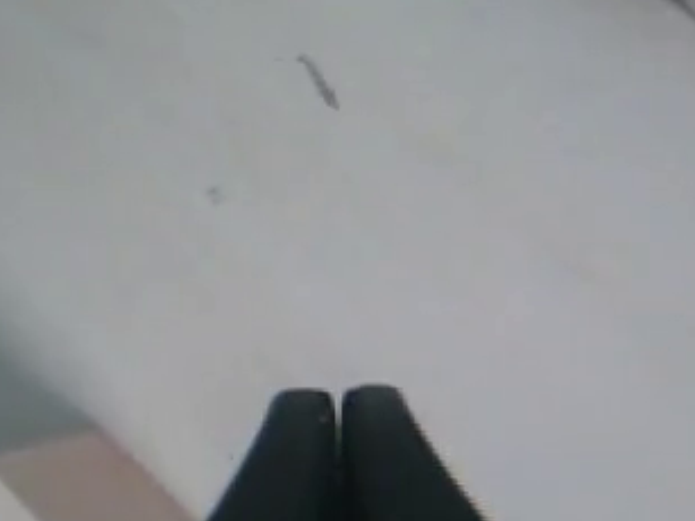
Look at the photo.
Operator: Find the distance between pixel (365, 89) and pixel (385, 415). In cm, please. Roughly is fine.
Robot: The vector from pixel (365, 89) to pixel (385, 415) has a length of 12 cm.
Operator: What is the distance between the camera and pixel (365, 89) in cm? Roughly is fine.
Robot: The z-distance from the camera to pixel (365, 89) is 22 cm.
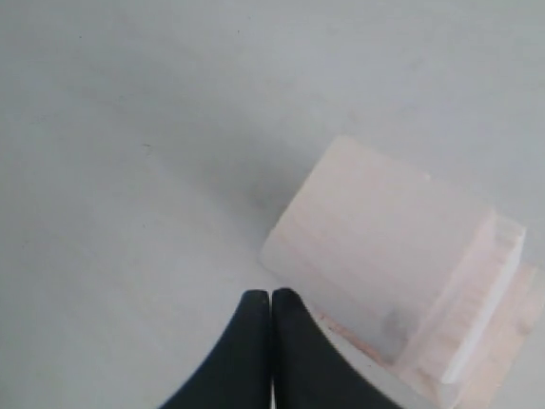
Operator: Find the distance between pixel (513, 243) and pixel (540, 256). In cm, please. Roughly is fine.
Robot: The vector from pixel (513, 243) to pixel (540, 256) has a length of 19 cm.
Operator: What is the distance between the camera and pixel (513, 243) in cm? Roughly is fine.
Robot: The z-distance from the camera to pixel (513, 243) is 13 cm.
